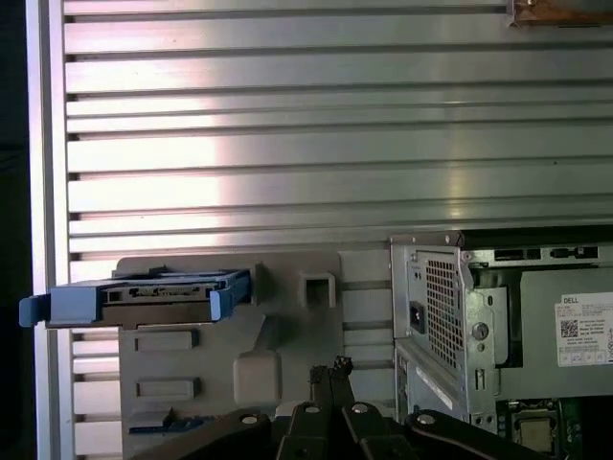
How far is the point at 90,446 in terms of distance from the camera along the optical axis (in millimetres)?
367

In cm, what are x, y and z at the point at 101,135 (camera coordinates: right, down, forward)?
(-20.4, -10.0, 37.6)

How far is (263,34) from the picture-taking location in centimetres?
37.8

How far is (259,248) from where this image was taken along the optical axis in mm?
376

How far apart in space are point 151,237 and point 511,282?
31.4 centimetres

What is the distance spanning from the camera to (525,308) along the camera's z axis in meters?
0.221

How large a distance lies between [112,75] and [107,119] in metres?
0.045

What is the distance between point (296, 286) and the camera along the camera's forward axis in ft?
1.216

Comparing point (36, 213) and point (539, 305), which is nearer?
point (539, 305)

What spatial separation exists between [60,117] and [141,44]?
0.356 feet

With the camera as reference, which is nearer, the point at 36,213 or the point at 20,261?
the point at 36,213

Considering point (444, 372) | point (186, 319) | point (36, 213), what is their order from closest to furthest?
point (186, 319)
point (444, 372)
point (36, 213)

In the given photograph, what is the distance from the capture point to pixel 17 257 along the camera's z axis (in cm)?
118.0

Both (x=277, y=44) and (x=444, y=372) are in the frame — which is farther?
(x=277, y=44)

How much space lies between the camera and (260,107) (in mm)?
378

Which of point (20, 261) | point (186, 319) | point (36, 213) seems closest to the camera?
point (186, 319)

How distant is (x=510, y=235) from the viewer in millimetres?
211

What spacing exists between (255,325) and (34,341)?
219mm

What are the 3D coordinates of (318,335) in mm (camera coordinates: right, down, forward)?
(13, 98, 370)

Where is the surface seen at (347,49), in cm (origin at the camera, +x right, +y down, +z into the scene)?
(4.2, -18.7, 38.1)

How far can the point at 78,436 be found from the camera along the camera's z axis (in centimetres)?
36.7

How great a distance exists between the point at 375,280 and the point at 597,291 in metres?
0.186

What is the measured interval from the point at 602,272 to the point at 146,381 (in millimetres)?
372
